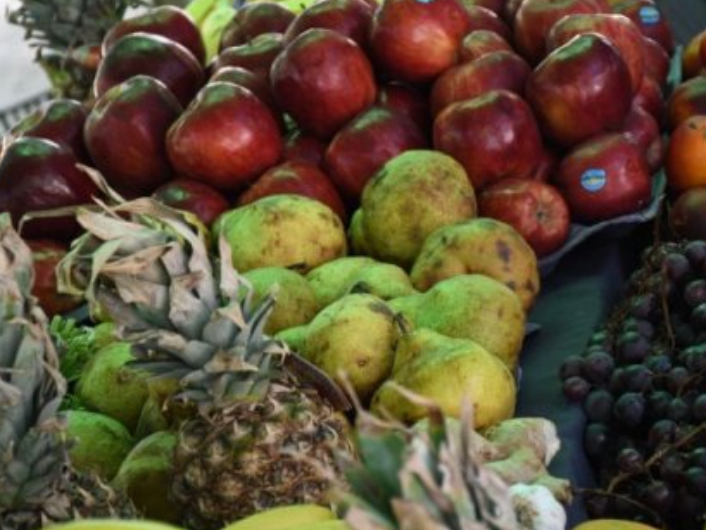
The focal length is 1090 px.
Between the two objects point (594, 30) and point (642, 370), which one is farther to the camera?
point (594, 30)

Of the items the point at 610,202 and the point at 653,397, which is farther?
the point at 610,202

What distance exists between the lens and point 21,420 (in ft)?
4.16

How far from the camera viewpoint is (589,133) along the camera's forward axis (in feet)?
8.03

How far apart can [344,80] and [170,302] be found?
119 centimetres

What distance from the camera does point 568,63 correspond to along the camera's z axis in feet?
7.80

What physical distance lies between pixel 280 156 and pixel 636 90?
88 cm

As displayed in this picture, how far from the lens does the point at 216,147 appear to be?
2404 millimetres

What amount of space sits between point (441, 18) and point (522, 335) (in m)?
0.93

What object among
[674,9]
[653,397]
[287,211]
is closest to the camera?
[653,397]

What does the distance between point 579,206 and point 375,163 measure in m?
0.46

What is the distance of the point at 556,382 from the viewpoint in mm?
2023

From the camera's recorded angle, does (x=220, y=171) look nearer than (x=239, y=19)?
Yes

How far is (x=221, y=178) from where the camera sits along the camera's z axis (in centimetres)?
246

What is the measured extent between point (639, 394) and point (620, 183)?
71 cm

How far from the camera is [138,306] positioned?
140 cm

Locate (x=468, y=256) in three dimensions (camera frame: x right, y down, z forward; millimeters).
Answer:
(223, -17, 2083)

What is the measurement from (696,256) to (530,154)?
0.51m

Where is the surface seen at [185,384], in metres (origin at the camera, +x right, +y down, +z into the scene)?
(-0.22, 0.16, 1.47)

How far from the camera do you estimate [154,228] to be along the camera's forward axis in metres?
1.40

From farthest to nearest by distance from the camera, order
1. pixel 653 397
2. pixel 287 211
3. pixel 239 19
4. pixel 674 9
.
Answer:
pixel 674 9
pixel 239 19
pixel 287 211
pixel 653 397

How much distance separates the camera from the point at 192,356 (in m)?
1.44

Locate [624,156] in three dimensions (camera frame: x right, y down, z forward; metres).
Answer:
(0.60, -0.24, 2.39)
